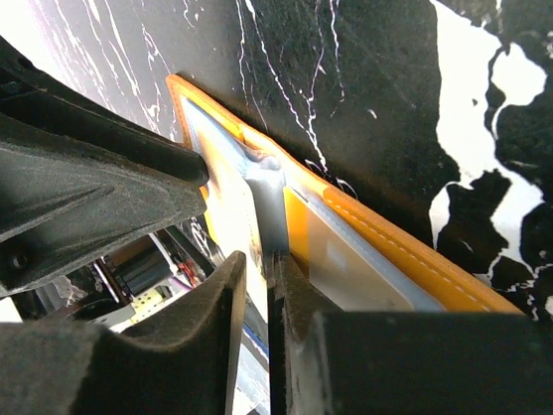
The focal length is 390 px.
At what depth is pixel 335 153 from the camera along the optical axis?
0.102 meters

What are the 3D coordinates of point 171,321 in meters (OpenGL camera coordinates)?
(-0.021, -0.023, -0.077)

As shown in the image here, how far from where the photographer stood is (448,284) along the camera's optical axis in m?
0.084

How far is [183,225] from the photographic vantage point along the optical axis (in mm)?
360

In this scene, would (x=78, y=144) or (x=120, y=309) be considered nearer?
(x=78, y=144)

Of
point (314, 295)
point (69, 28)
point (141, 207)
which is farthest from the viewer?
point (69, 28)

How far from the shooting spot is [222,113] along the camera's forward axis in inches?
5.44

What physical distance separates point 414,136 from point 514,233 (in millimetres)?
26

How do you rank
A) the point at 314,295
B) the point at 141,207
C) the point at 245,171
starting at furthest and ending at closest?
the point at 141,207
the point at 245,171
the point at 314,295

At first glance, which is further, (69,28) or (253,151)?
(69,28)

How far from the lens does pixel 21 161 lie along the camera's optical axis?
12.8cm

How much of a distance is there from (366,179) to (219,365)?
0.190 feet

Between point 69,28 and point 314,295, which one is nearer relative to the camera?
point 314,295

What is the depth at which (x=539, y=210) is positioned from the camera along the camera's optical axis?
64 millimetres

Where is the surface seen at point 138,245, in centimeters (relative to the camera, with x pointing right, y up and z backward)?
(-13.8, -3.8, -39.0)

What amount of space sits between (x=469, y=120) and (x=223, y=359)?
81 millimetres

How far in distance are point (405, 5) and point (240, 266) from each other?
0.294 ft

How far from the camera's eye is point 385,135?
84 mm

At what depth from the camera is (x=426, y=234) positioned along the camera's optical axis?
9.0cm

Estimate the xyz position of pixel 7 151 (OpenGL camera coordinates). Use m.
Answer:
(-0.084, 0.018, -0.121)

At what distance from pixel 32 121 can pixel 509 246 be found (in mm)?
163

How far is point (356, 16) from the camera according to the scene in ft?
0.244

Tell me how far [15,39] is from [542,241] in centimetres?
61.5
